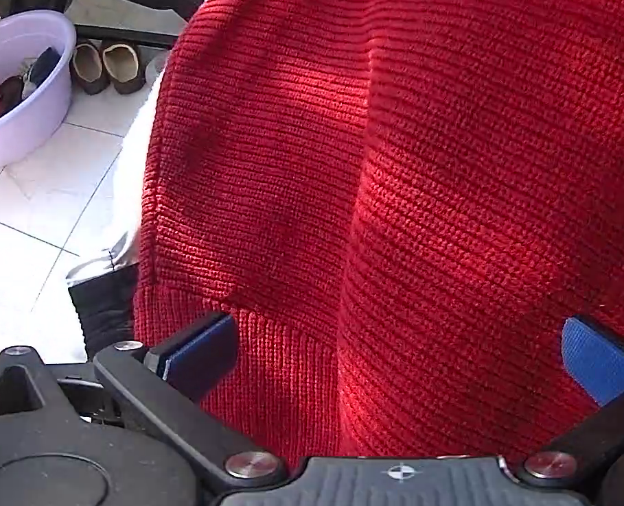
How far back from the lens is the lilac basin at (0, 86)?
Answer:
111.3 cm
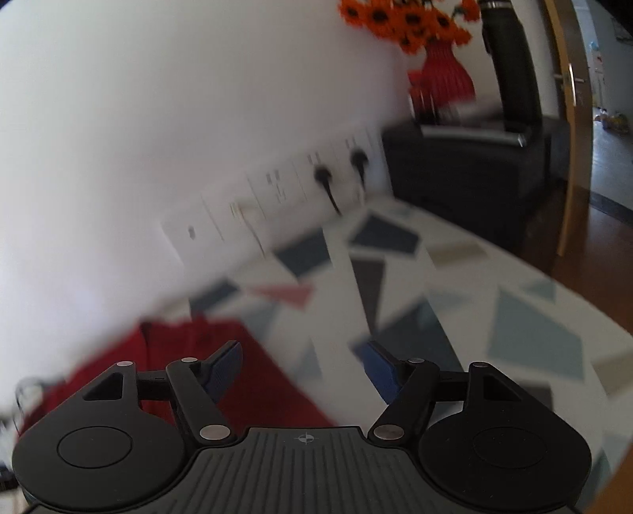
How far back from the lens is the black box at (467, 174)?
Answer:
33.3 cm
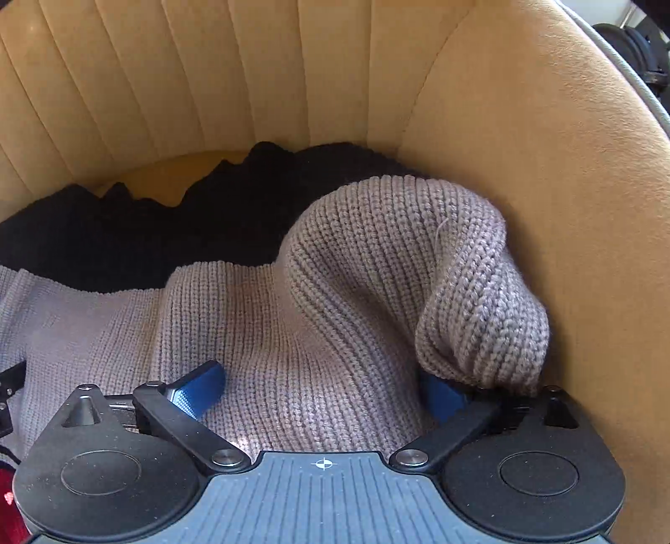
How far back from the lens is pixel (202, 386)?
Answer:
10.0 cm
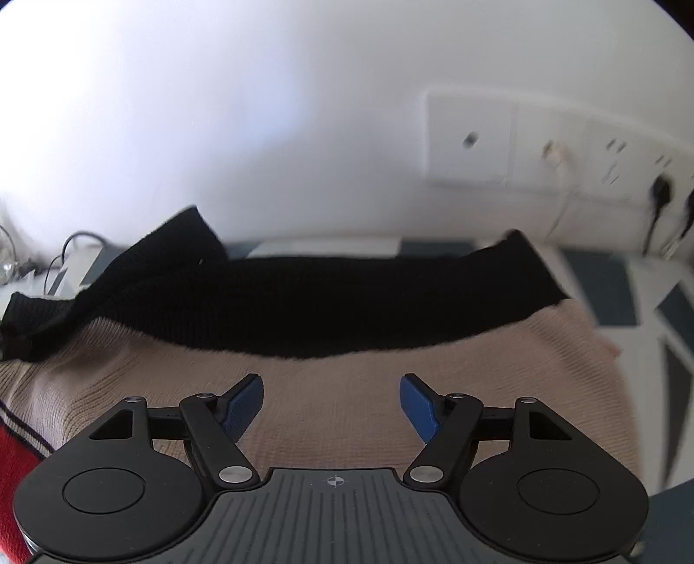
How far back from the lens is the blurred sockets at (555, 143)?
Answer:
22.4 cm
